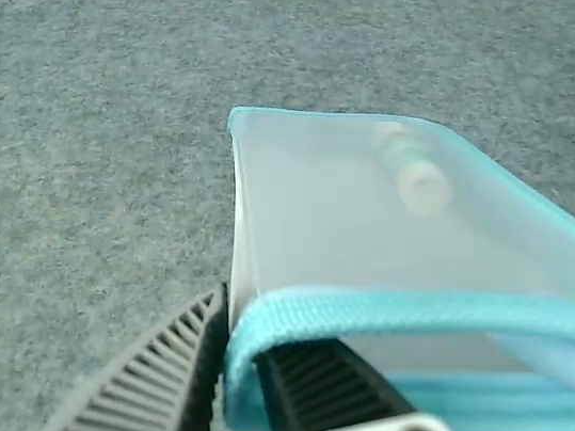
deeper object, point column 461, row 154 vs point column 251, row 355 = Point column 461, row 154.
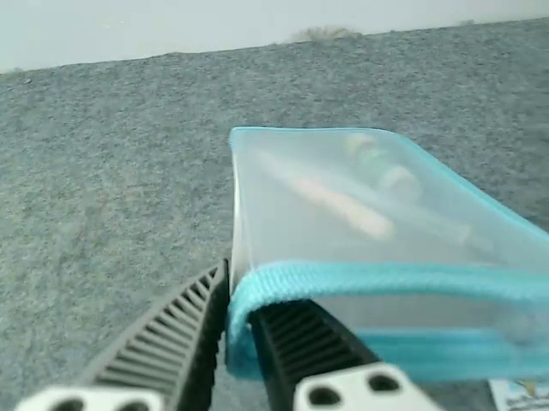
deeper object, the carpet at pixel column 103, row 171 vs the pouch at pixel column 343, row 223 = The carpet.
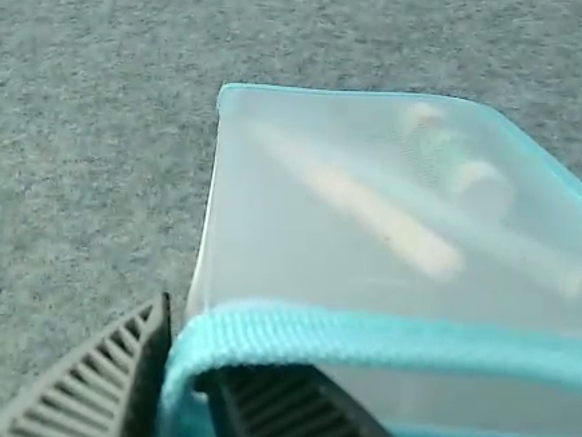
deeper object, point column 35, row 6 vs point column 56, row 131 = Point column 35, row 6.
